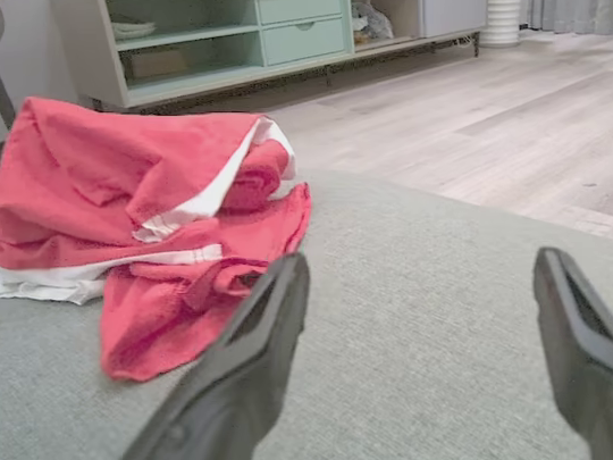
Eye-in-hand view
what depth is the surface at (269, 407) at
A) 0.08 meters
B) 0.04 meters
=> A
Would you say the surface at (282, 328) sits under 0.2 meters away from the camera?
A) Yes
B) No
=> A
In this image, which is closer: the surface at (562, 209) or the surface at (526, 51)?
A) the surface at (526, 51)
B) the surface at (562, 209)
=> B
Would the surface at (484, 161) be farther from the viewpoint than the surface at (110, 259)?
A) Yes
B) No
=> A
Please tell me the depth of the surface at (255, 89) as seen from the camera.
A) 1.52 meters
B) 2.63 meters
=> B
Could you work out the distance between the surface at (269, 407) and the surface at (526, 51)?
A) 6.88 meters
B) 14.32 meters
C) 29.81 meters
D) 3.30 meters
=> D
